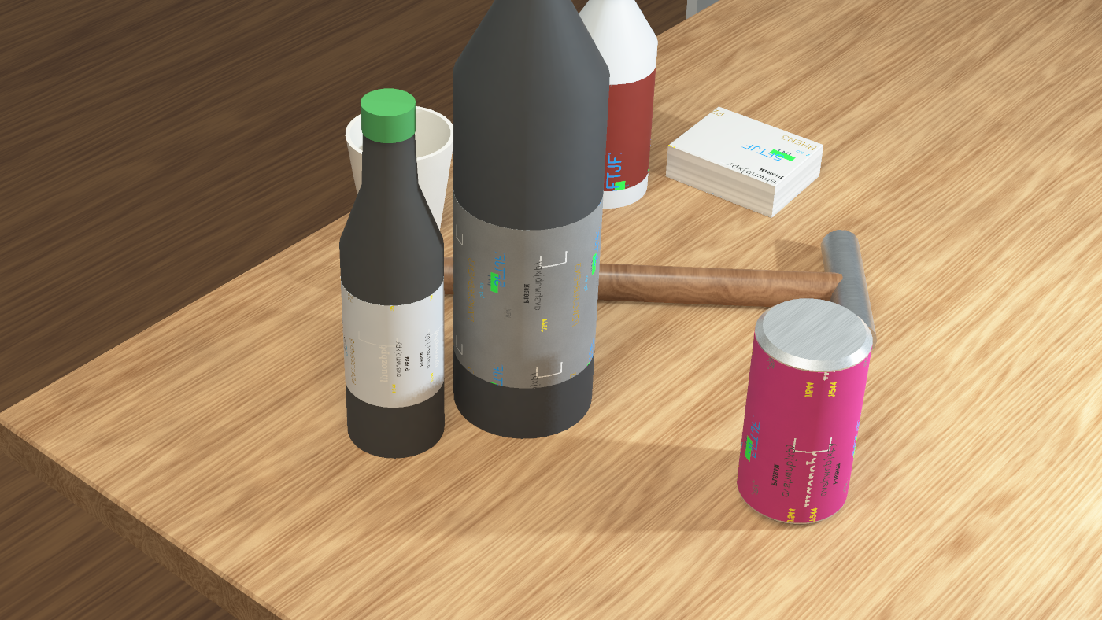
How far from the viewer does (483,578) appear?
3.466 feet

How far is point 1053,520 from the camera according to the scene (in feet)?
3.641

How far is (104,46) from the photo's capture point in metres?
2.858

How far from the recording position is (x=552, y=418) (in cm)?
115.1

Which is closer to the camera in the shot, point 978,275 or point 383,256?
point 383,256

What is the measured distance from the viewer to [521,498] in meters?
1.111

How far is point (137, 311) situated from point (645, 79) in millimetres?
1170

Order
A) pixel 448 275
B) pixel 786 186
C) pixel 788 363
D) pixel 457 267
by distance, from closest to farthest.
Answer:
pixel 788 363, pixel 457 267, pixel 448 275, pixel 786 186

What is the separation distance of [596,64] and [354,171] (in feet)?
0.977

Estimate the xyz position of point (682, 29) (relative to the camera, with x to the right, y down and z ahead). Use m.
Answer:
(0.111, -0.238, 1.592)

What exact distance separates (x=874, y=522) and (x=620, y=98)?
1.219 feet

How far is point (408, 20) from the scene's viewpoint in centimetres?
295.3

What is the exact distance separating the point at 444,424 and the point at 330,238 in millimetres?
223

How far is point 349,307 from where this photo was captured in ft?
3.555

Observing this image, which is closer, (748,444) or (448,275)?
(748,444)

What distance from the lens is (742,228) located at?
135.0 centimetres

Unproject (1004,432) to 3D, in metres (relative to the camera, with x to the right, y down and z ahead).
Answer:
(0.284, 0.077, 1.174)
